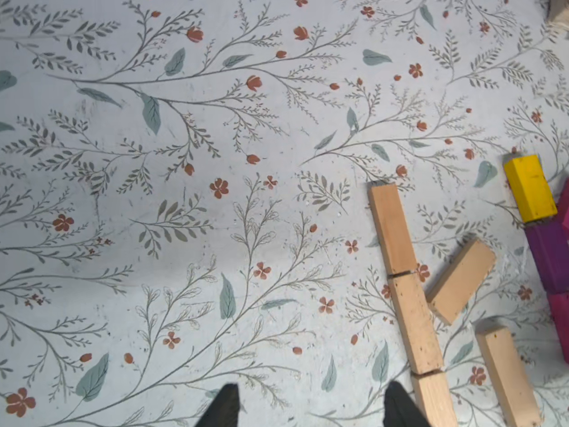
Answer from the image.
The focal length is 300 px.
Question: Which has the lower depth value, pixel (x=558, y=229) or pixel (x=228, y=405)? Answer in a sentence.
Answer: Pixel (x=228, y=405) is nearer the lens.

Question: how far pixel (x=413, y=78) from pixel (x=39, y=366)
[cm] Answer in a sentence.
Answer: I'd say 40.7 centimeters.

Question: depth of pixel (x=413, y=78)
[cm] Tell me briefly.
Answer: Maybe 31.6 centimeters.

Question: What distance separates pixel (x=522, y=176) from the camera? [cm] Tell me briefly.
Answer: Estimated at 27.9 centimeters.

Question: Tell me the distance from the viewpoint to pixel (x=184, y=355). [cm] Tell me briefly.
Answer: About 24.5 centimeters.

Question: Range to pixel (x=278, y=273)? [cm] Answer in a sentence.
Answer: Pixel (x=278, y=273) sits about 26.3 centimeters away.

